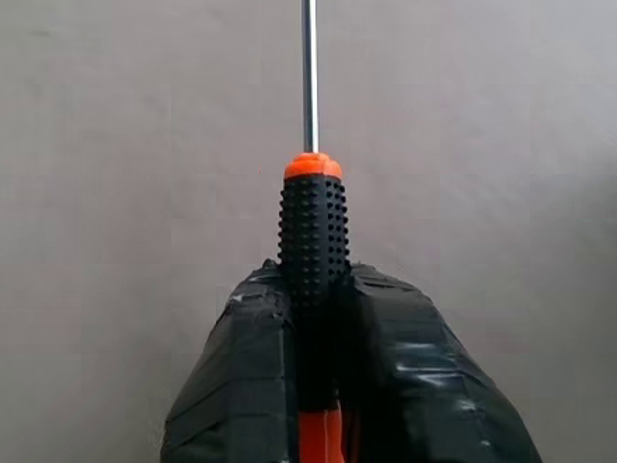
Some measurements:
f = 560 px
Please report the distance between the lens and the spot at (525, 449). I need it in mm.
60 mm, roughly.
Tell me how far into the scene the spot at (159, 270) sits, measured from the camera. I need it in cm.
I'd estimate 12.9 cm.
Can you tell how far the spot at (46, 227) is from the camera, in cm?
I'd say 13.5 cm.
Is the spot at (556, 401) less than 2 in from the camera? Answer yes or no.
No.
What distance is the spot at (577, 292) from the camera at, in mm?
122 mm, roughly.
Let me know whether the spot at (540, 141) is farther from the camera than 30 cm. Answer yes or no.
No.
